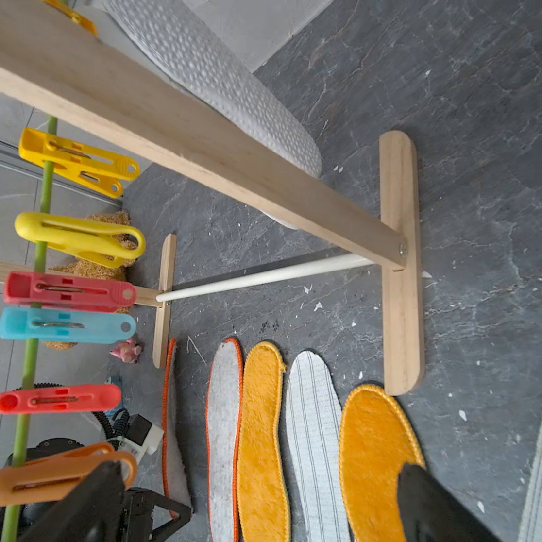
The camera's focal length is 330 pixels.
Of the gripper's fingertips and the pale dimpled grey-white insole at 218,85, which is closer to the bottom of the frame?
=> the gripper's fingertips
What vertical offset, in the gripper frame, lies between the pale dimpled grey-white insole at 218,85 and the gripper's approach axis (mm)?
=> up by 109 millimetres
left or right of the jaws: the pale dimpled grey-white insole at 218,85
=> left
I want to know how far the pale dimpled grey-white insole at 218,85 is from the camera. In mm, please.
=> around 259 millimetres
